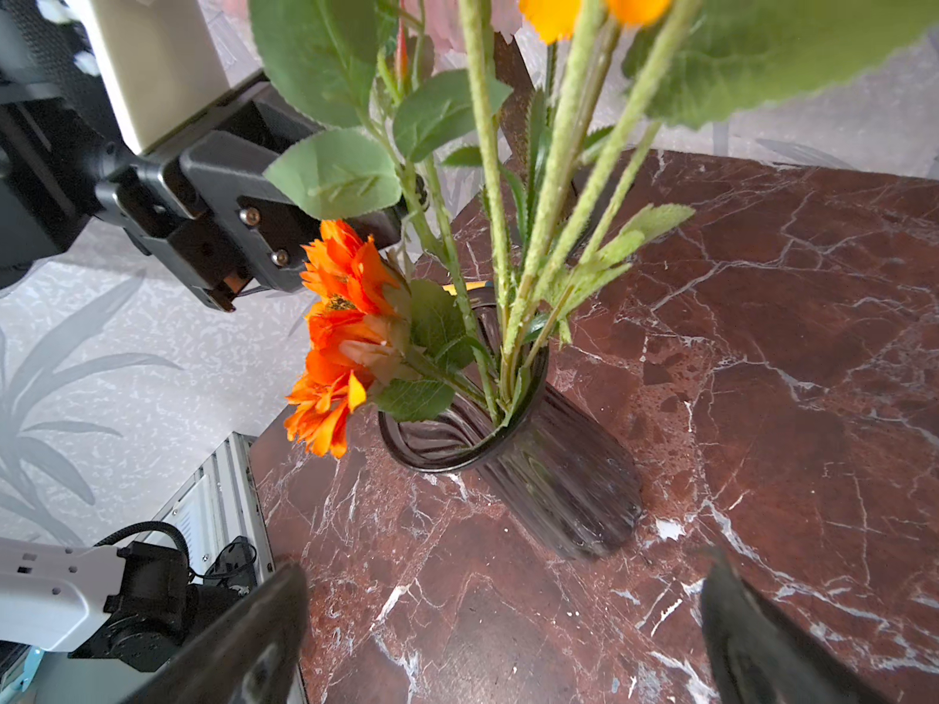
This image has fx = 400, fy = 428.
I need to know whether the vase is less than 11 centimetres from the hand's fingertips. Write 1 for yes and 0 for no. -> 0
